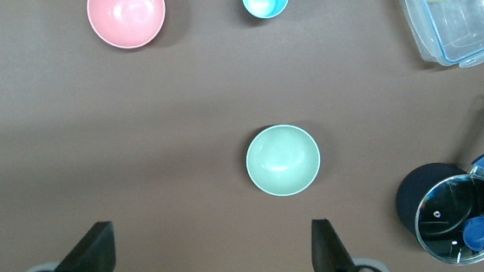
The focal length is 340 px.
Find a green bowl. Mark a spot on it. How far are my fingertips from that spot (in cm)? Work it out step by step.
Where the fingertips would meet: at (214, 224), depth ≈ 16.4 cm
Green bowl: at (283, 158), depth ≈ 65.9 cm
Ahead = object depth − fingertip depth = 65.9 − 16.4 = 49.5 cm
Right of the fingertips ≈ 10.3 cm
Down from the fingertips ≈ 4.9 cm
Distance = √(ahead² + right² + down²) = √(49.5² + 10.3² + 4.9²) = 50.8 cm
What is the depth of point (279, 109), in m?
0.649
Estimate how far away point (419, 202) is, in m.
0.595
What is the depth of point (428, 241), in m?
0.612
